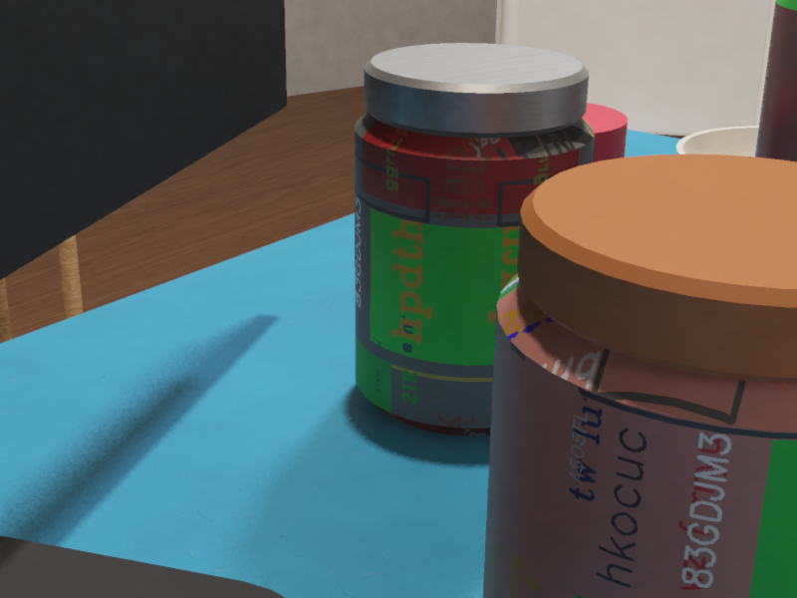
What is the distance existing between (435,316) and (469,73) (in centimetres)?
7.0

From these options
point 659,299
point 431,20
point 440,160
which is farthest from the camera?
point 431,20

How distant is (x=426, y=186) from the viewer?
0.33 m

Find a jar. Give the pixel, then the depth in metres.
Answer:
[450, 214], 0.329 metres

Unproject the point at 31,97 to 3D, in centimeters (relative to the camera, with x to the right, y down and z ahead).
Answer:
(-8.3, -4.6, 26.6)

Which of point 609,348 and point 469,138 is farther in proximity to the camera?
point 469,138

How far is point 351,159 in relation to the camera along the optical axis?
3.55 meters

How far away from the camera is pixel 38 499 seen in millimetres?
326

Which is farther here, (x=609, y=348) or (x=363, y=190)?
(x=363, y=190)

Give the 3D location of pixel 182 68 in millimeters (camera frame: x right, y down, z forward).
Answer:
(-62, -66, 338)

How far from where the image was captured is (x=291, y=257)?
1.660 feet

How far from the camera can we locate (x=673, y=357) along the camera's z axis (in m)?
0.17

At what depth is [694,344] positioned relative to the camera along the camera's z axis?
0.17 meters

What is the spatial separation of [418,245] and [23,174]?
0.12 metres

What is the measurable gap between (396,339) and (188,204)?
2.84 metres

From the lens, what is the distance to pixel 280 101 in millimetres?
416

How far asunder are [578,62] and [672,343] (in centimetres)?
19.3

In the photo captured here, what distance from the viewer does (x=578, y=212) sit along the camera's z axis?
0.20 metres
